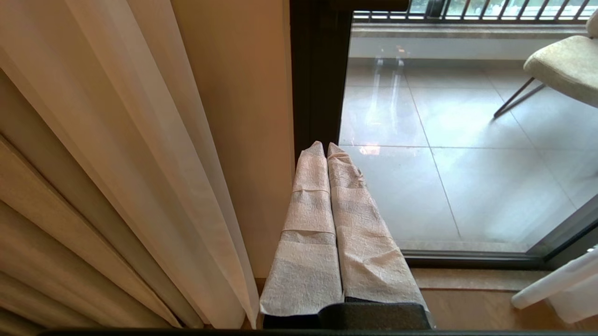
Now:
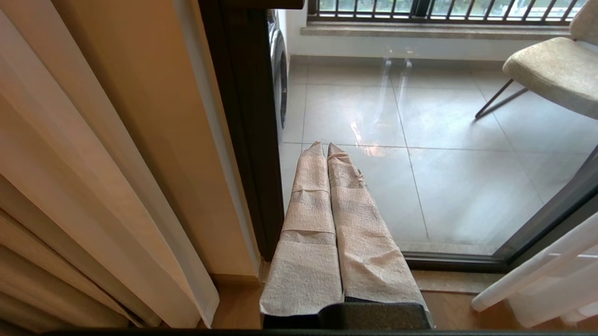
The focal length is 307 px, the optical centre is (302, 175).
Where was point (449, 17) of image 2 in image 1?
[464, 17]
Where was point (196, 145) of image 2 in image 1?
[270, 153]
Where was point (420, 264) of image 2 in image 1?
[456, 263]
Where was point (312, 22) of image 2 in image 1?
hidden
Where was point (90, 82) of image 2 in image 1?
[190, 94]
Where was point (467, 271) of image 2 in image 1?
[504, 269]
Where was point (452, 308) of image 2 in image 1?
[495, 306]
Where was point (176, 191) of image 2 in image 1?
[238, 200]
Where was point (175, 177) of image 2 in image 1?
[241, 186]
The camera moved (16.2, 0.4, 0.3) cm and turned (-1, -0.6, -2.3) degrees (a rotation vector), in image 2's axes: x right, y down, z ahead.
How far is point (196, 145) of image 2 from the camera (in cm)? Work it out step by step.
Same point in image 1: (270, 153)
Lens distortion: small
Without the rotation = (270, 153) rotated by (1, 0.6, 2.3) degrees = (274, 146)
Parallax in x = 274 - 196 = 78 px
Pixels from centre = 274 - 302 = -28 px
Depth = (focal length × move right - pixels from centre × move ahead) / parallax = (307 × 16.2 - (-28) × 0.3) / 78 = (4973.4 - (-8.4)) / 78 = 4981.8 / 78 = 63.9 cm
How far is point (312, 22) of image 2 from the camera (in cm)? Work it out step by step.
Same point in image 1: hidden, so can't triangulate
Estimated depth ≈ 195.5 cm
